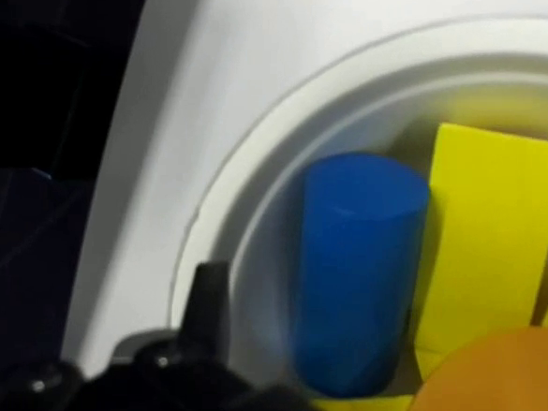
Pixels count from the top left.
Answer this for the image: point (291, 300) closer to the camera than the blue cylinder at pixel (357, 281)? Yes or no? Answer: no
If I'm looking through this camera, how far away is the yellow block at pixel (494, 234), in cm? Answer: 16.5
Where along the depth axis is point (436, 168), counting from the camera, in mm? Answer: 167
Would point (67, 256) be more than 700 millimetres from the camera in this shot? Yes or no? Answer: yes
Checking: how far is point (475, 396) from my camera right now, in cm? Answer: 14.7
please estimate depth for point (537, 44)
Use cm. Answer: 14.4
